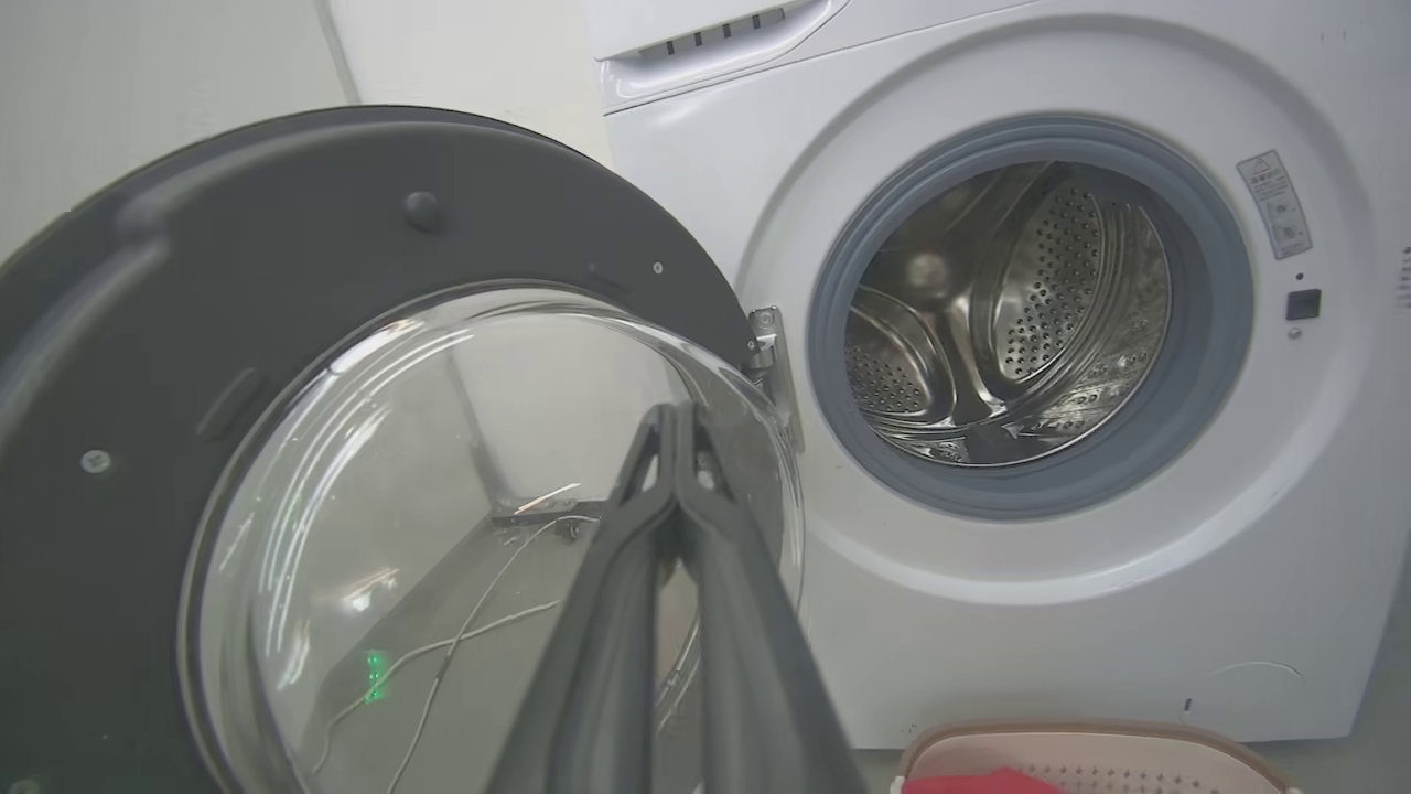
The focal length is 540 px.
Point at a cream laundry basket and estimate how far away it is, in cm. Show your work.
Pixel: (1089, 757)
Edges: (903, 758), (1259, 758)
Size in the image = 1259 − 903 = 356 px
Physical size ≈ 27.9 cm
Distance from the camera = focal length × physical size / size in the image = 540 × 27.9 / 356 = 42.3 cm
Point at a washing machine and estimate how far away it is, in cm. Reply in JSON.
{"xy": [1133, 489], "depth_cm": 46.1}
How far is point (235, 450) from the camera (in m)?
0.193
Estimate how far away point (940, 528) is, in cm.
51.0
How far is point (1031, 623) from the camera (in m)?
0.505
